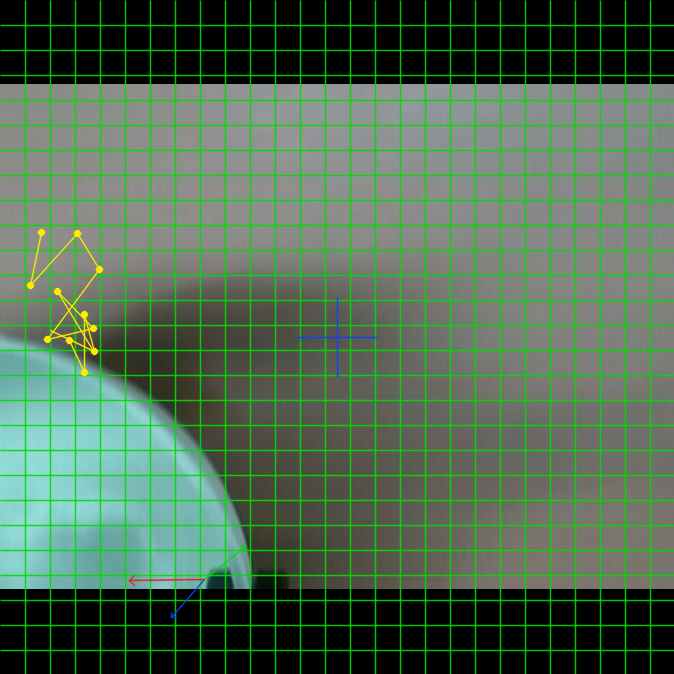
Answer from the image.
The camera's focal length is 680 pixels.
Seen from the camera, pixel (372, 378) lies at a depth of 0.219 meters.
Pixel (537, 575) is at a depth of 0.235 meters.
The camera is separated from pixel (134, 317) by 0.212 meters.
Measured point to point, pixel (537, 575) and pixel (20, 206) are 0.208 meters apart.
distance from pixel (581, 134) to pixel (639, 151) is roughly 0.018 meters
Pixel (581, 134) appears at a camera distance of 0.207 meters.
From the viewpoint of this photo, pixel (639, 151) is 0.209 meters away.
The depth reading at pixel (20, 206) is 0.203 meters.
